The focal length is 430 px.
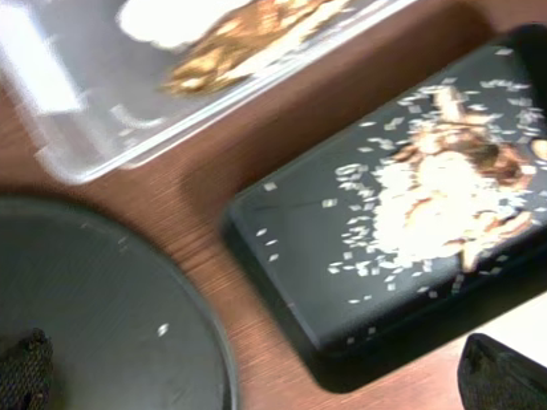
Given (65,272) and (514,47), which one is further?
(65,272)

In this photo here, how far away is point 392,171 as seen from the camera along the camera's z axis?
0.35 meters

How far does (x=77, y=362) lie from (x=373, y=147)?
1.072 ft

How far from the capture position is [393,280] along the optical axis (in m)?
0.37

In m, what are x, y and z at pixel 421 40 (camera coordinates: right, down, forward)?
(0.113, -0.126, 0.333)

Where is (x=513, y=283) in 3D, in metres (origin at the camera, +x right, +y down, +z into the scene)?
(0.197, 0.064, 0.363)

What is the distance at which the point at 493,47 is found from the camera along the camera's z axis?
1.084 ft

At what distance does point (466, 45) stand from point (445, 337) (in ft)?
0.75

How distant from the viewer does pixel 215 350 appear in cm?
38.6

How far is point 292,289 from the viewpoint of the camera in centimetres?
37.6

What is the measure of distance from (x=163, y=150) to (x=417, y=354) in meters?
0.26

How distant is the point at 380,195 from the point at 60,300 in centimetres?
29.3

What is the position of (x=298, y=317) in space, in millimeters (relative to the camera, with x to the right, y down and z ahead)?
(21, 99, 382)

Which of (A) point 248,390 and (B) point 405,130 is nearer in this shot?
(B) point 405,130

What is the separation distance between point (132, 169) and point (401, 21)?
0.796ft

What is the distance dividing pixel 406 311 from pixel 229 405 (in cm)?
18.1

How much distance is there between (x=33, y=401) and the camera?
0.285 feet

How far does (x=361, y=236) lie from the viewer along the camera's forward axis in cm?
36.5

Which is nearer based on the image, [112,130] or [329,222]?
[112,130]

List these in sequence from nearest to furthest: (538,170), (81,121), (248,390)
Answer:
1. (81,121)
2. (538,170)
3. (248,390)

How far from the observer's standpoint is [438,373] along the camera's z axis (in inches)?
15.66

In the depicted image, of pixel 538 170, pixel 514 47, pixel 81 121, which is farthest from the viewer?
pixel 538 170

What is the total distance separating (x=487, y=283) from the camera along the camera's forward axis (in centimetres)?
37.1
